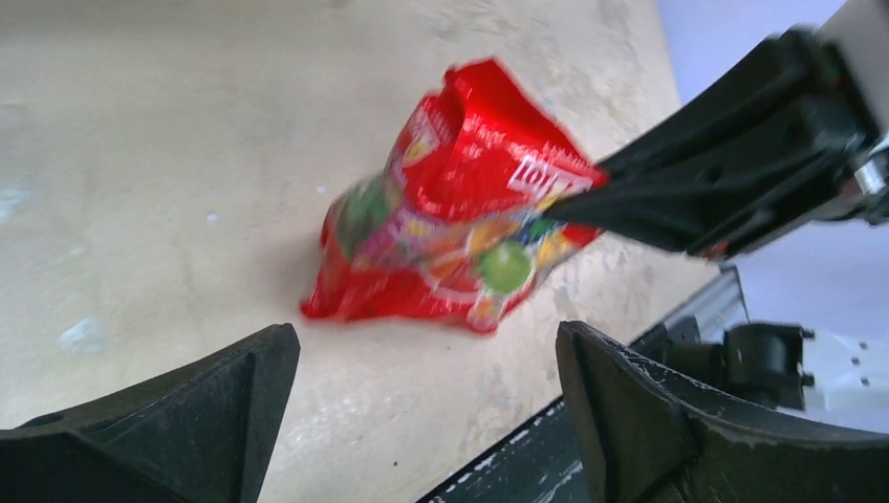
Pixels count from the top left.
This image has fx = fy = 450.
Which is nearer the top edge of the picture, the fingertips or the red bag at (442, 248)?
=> The red bag at (442, 248).
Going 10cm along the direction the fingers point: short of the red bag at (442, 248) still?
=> No.
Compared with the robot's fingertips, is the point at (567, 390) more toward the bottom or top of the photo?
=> Bottom.
